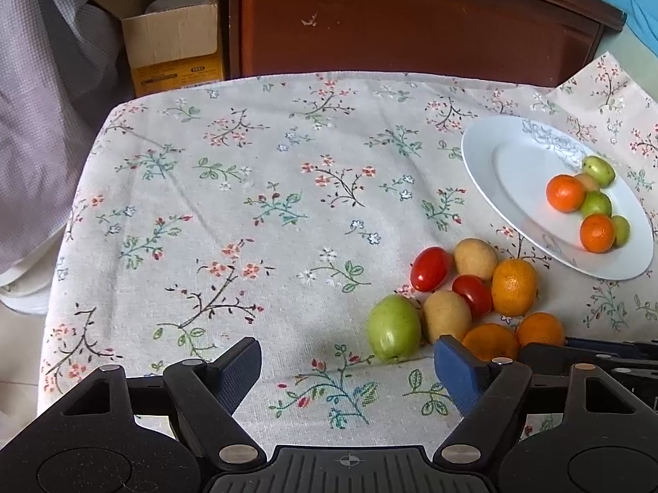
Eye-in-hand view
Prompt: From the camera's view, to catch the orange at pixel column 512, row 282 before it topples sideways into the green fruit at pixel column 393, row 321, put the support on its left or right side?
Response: left

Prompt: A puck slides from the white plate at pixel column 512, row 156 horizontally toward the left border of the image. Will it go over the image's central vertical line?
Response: yes

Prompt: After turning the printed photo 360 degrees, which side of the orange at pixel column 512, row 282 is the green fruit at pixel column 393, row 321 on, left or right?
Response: left

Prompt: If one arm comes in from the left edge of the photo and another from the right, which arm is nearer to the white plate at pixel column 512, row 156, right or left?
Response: right

